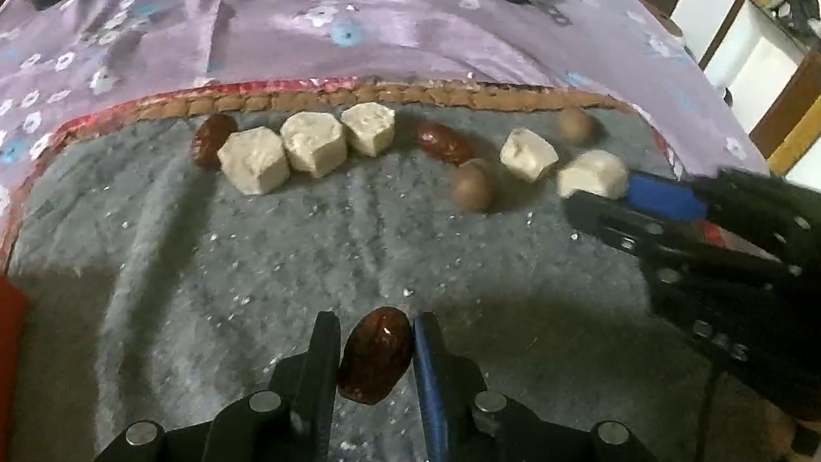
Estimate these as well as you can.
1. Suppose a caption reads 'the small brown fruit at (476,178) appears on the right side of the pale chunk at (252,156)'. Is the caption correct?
yes
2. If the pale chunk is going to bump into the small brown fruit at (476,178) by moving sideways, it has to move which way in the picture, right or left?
right
